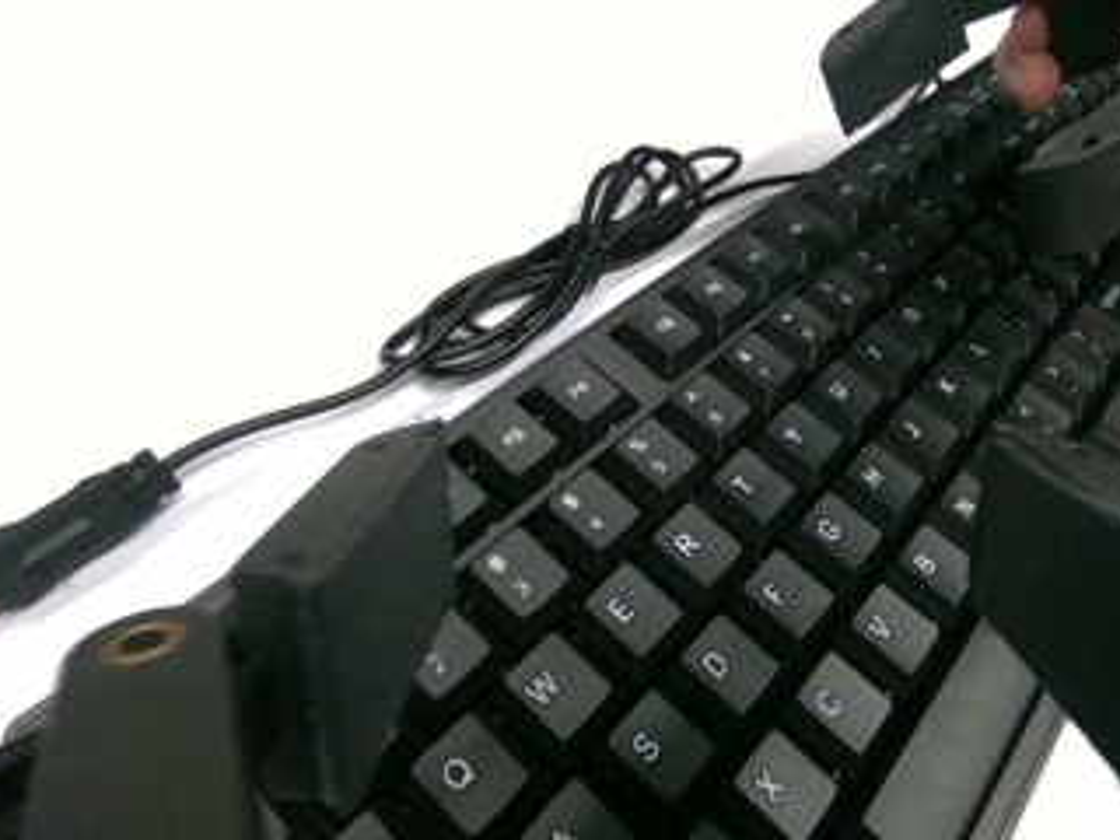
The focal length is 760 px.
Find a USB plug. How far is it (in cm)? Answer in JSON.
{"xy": [33, 551], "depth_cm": 13.6}
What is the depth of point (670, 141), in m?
0.266
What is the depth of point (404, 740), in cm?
12.0
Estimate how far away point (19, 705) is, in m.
0.130
